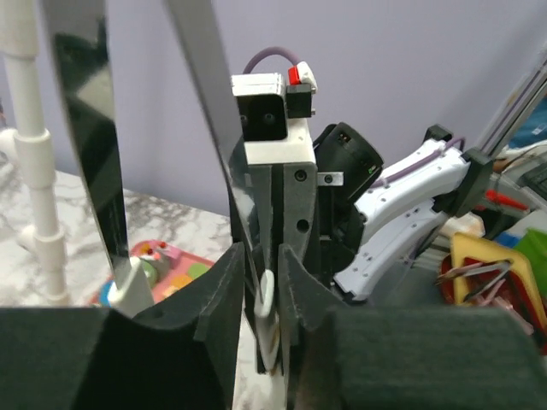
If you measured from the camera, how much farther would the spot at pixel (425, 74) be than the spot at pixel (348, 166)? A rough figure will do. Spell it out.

thirty-four centimetres

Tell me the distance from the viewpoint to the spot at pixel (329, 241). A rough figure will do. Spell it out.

twenty-four centimetres

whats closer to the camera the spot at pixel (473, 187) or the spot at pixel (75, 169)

the spot at pixel (473, 187)

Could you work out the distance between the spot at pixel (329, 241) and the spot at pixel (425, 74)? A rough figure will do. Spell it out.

fifty-five centimetres

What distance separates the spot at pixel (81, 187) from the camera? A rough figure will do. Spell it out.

seventy-eight centimetres

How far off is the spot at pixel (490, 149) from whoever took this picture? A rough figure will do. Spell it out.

sixty-eight centimetres

